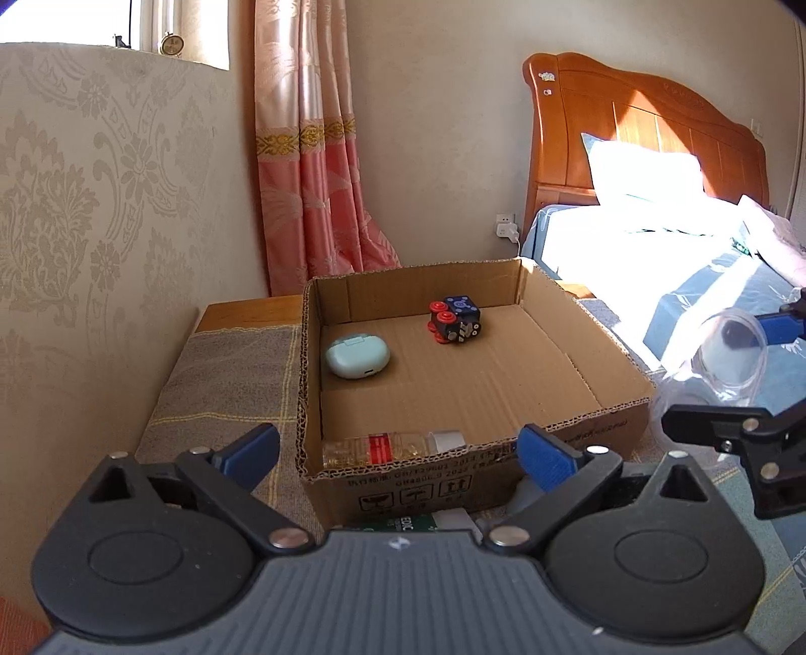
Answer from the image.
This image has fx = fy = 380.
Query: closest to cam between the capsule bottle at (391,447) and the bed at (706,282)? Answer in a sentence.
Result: The nearer to the camera, of the capsule bottle at (391,447) and the bed at (706,282), is the capsule bottle.
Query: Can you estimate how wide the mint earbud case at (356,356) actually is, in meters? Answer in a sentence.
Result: In reality, the mint earbud case at (356,356) is 0.059 m wide.
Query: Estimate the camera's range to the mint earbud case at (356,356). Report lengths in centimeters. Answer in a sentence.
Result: The z-distance from the camera to the mint earbud case at (356,356) is 33.6 cm.
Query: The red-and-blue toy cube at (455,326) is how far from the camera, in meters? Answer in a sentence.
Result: Looking through the camera, the red-and-blue toy cube at (455,326) is about 0.374 m away.
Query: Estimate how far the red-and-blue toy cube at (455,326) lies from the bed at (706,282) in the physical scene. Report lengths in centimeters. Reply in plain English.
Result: Straight-line distance, the bed at (706,282) to the red-and-blue toy cube at (455,326): 92.8 cm.
